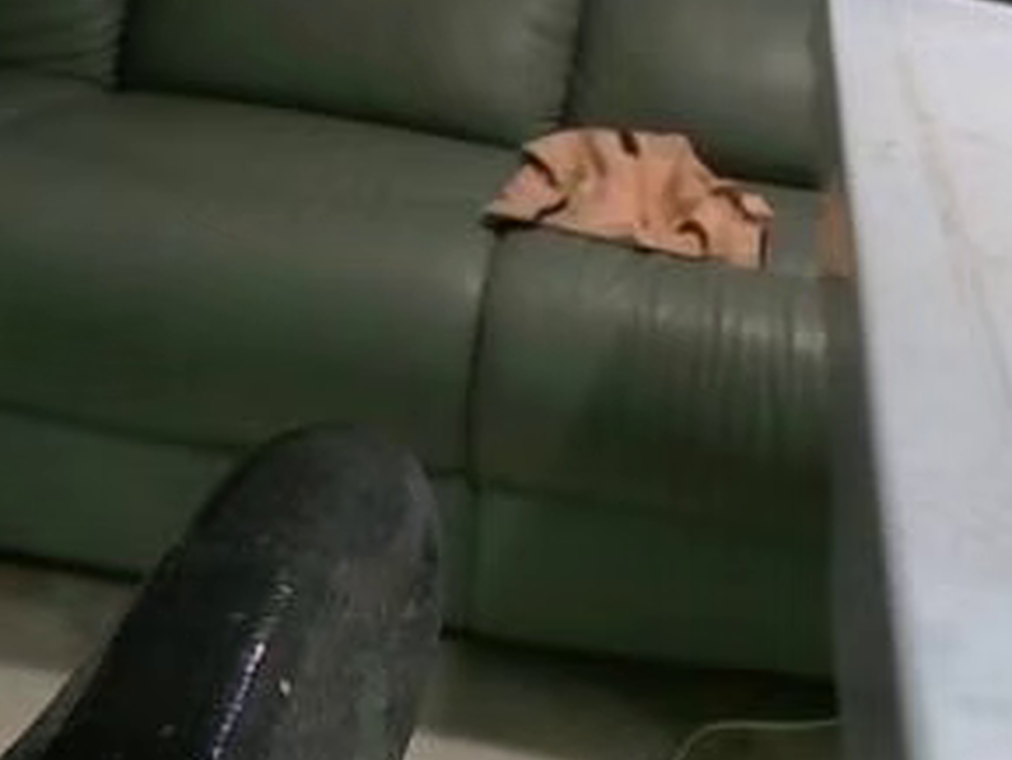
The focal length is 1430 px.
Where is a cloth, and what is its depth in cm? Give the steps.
Position in the image: (625, 190)
Endpoints: (517, 169), (773, 211)
Size in the image = sqrt((773 - 517)**2 + (211 - 169)**2) = 259 px
Real size ~ 23.5 cm
Distance = focal length * real size / size in the image = 1430 * 23.5 / 259 = 129.7 cm
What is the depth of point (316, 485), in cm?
8.9
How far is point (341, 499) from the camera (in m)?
0.087
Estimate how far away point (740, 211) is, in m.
1.295
